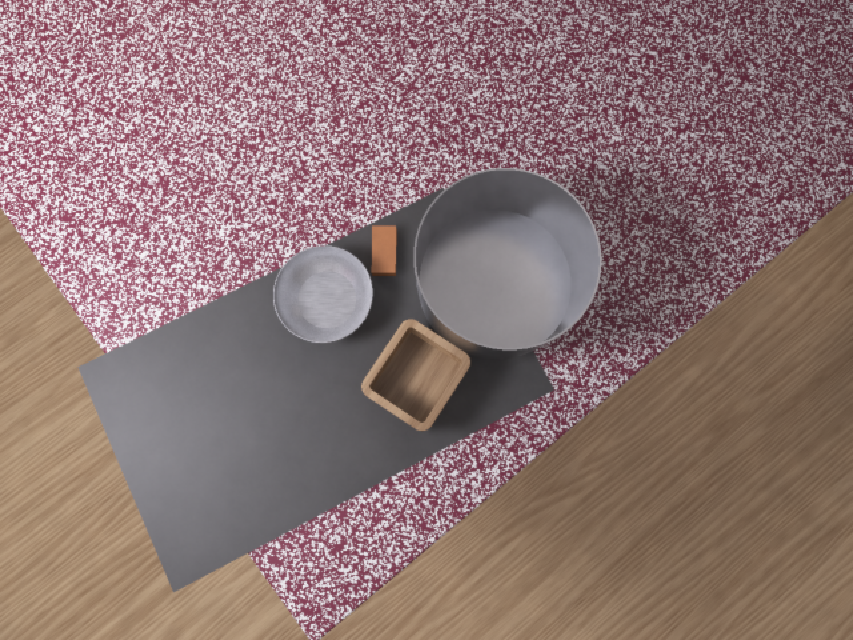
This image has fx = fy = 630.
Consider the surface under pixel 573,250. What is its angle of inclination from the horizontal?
About 88 degrees.
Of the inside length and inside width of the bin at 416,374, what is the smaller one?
About 7.0 centimeters.
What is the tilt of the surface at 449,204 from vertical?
About 2 degrees.
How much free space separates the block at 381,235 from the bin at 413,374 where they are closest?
About 6.3 centimeters.
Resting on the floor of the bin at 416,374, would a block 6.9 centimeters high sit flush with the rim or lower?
No.
